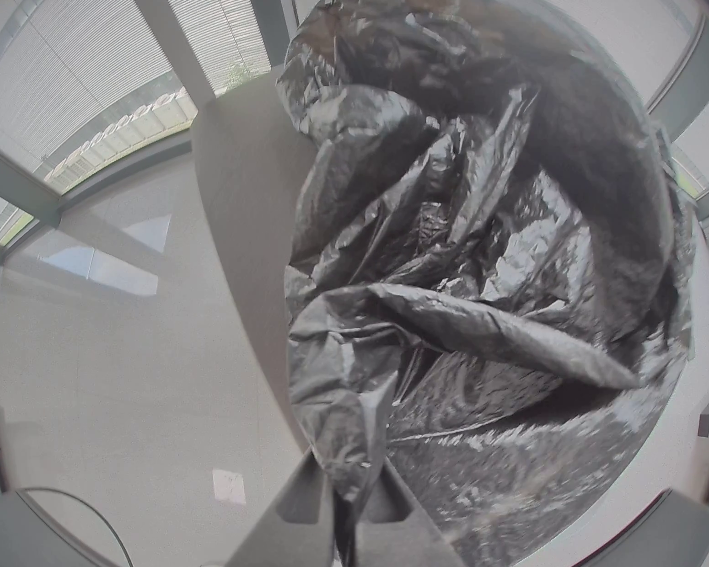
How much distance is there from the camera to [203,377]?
503mm

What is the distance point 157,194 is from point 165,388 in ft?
2.33

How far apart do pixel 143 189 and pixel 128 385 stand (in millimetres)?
761

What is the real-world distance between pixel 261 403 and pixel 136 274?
2.006 ft

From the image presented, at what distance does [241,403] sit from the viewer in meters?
0.48

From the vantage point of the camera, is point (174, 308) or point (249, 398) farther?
point (174, 308)

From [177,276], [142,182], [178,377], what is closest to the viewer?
[178,377]

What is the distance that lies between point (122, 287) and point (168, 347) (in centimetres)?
32.7

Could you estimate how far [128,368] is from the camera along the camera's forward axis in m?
0.50

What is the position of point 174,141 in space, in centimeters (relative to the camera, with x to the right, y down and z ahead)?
(-68.8, -58.5, 70.9)

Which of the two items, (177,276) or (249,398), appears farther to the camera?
(177,276)

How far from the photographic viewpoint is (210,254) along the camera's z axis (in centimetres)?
61.6

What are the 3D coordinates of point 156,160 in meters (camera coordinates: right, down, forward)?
(-0.769, -0.516, 0.703)

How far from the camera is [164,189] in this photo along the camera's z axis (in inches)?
27.76

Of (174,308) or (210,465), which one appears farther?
(174,308)

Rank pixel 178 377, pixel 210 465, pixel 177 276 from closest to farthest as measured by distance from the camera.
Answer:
pixel 210 465 → pixel 178 377 → pixel 177 276

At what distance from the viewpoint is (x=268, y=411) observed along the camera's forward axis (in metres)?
0.48

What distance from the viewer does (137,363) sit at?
511 millimetres

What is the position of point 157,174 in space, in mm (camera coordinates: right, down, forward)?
(-791, -469, 739)

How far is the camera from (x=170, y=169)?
73.8 cm

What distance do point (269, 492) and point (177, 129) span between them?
122.6cm

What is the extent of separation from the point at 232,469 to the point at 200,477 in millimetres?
111

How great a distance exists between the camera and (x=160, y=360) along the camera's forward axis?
515mm
